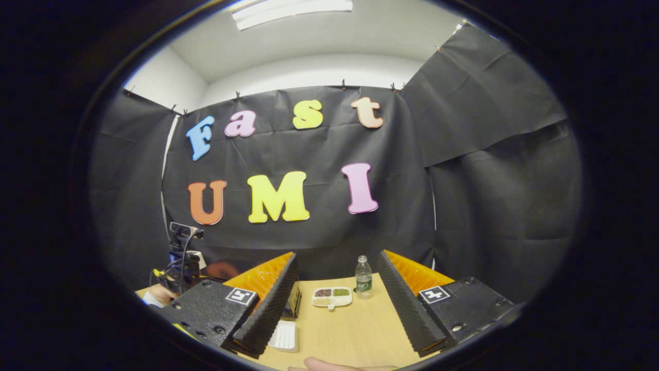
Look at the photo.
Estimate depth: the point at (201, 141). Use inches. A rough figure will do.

33

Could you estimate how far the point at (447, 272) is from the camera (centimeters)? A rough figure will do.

69

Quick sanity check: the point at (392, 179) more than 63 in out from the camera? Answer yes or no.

No.

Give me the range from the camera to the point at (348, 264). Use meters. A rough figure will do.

0.86

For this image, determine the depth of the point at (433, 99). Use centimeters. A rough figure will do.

70

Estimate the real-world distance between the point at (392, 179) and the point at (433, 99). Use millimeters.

642

